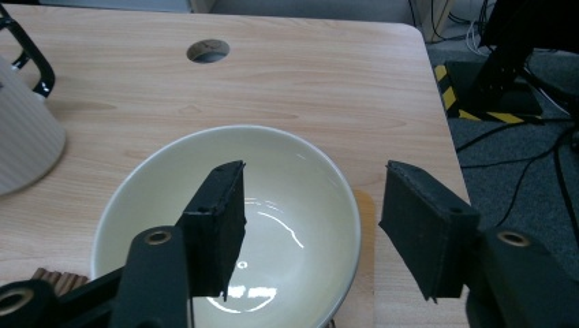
- Along the viewing direction, how far away is pixel x=251, y=312?
[A] 10.7 cm
[B] 17.0 cm
- [B] 17.0 cm
- How far does pixel x=545, y=52 lie from the point of view of this shot?
[A] 138.8 cm
[B] 23.5 cm
[C] 76.7 cm
[D] 42.4 cm
- [A] 138.8 cm
- Estimate the camera's range to pixel x=337, y=55.
[A] 3.9 cm
[B] 8.0 cm
[C] 33.2 cm
[D] 16.3 cm
- [C] 33.2 cm
- Okay, how far behind pixel x=44, y=268 does pixel x=187, y=81 sit?
[A] 20.8 cm
[B] 37.1 cm
[C] 11.7 cm
- [C] 11.7 cm
- What distance separates pixel x=44, y=163 from the camera?
[A] 64.6 cm
[B] 38.6 cm
[C] 23.0 cm
- [C] 23.0 cm
- i need the depth for pixel x=44, y=157
[A] 71.1 cm
[B] 40.4 cm
[C] 13.0 cm
[D] 22.9 cm
- [D] 22.9 cm
